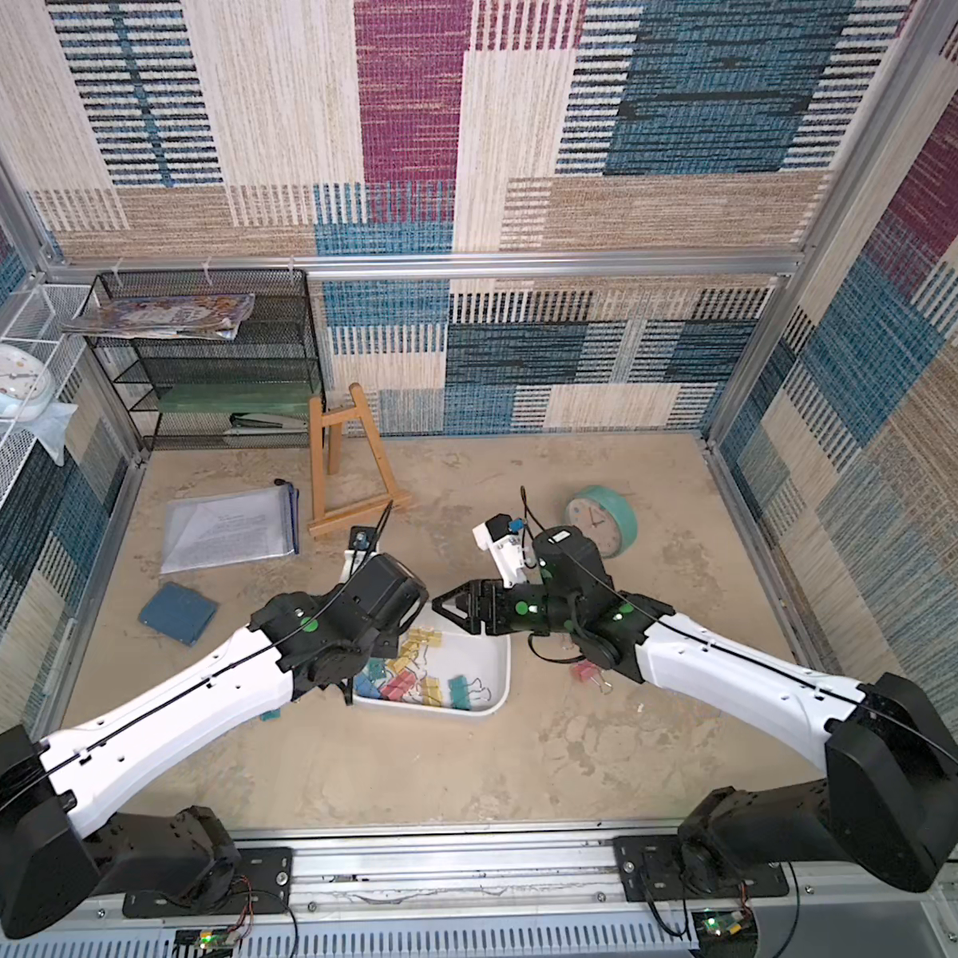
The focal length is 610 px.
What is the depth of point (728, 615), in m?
0.982
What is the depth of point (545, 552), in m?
0.653
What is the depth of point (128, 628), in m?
0.960
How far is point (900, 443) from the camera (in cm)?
80.2
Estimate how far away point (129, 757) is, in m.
0.428
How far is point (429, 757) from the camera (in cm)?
84.4
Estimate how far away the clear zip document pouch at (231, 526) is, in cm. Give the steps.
Opposite edges: (164, 537), (298, 516)
Actual size: about 24.3 cm
Size in the image = sqrt((298 - 164)^2 + (537 - 516)^2) = 136 px
Depth = focal length * actual size / size in the image = 610 * 24.3 / 136 = 109.0 cm
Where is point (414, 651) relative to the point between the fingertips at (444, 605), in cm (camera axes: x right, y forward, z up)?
-3.7, 12.9, -9.5
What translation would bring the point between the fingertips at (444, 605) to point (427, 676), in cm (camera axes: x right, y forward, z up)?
-1.8, 10.6, -12.6
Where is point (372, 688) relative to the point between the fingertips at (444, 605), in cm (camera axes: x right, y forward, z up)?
-10.0, 8.0, -13.6
